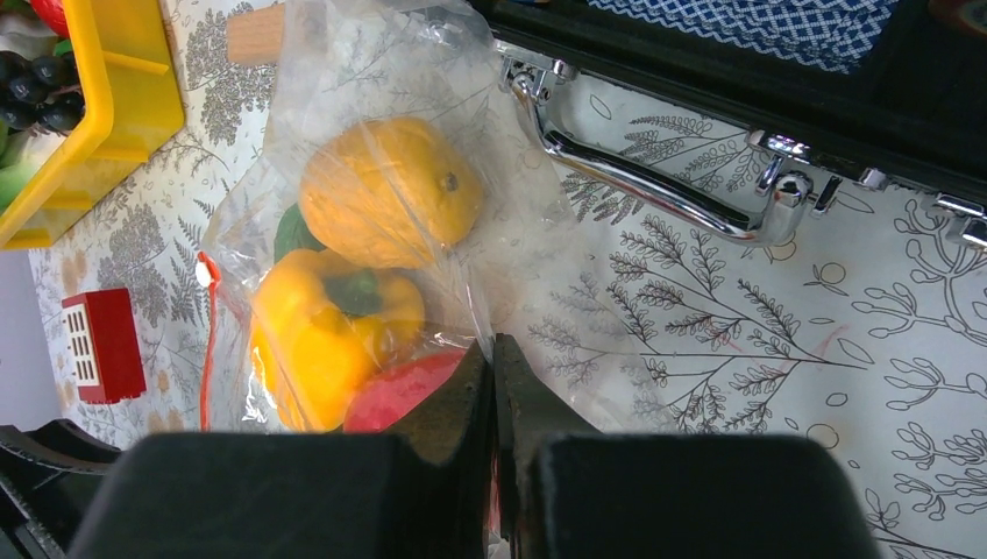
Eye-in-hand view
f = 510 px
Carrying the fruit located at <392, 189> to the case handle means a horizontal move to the right in the frame.
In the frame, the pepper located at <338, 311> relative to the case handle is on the left.
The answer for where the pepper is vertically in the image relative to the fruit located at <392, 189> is down.
